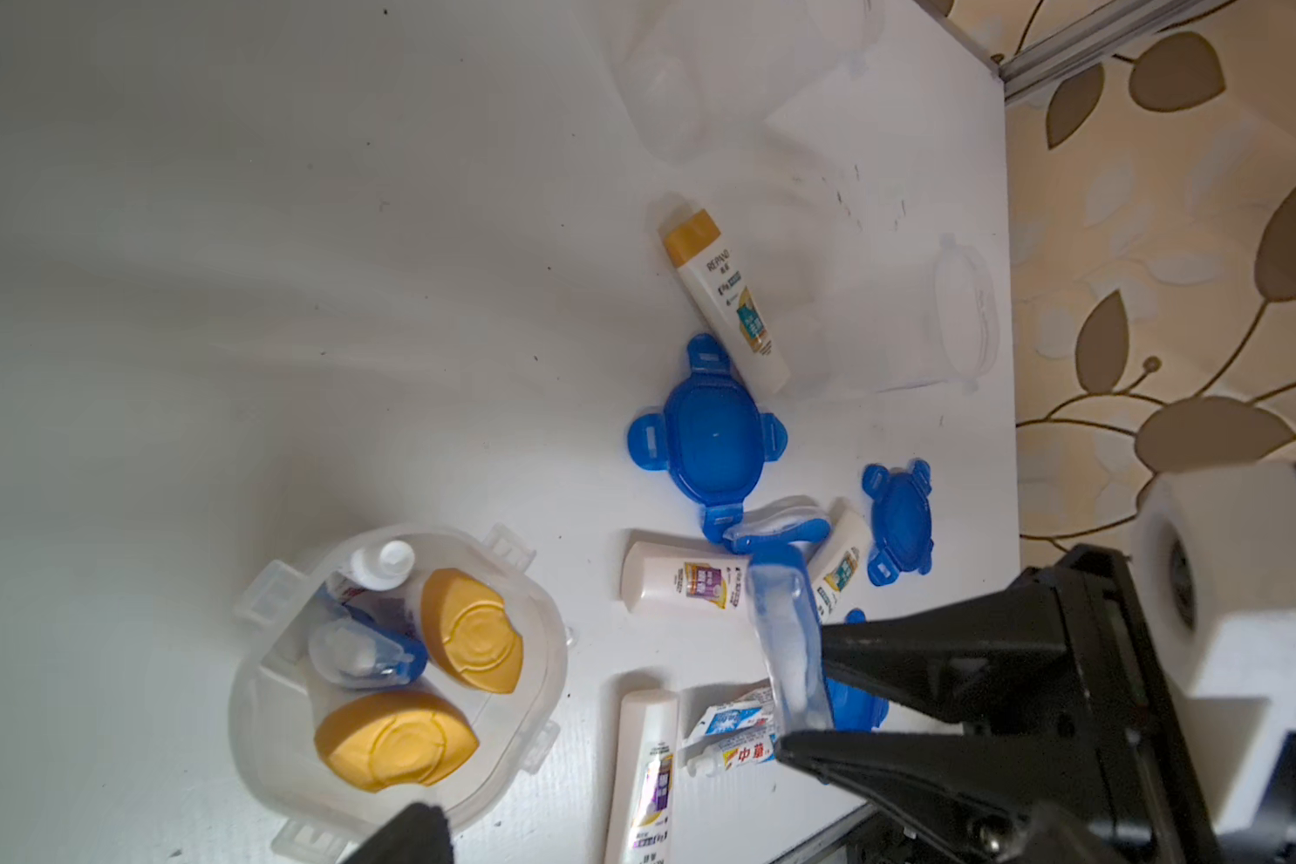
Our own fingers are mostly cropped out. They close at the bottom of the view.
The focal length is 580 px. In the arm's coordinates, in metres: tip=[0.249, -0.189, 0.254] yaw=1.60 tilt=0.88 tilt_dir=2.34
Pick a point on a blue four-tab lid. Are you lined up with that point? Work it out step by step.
Blue four-tab lid: pixel (706, 437)
Going straight down, the gripper lands at: (478, 696)
Gap right in the picture: about 0.172 m
Gap up in the picture: about 0.113 m
Picture right, in the arm's axes = (cos(yaw), sin(yaw)) = (cos(1.60), sin(1.60)) = (-0.029, 1.000)
Picture up, in the arm's axes = (-sin(yaw), cos(yaw)) = (-1.000, -0.029)
Move = gap right * picture right + gap up * picture up = 0.172 * (-0.029, 1.000) + 0.113 * (-1.000, -0.029) = (-0.118, 0.169) m
Goal = tip + move = (0.249, -0.189) + (-0.118, 0.169) = (0.131, -0.020) m
Length of the move = sqrt((-0.118)^2 + 0.169^2) = 0.206 m
Lined up (within 0.02 m)? 0.206 >= 0.02, so no
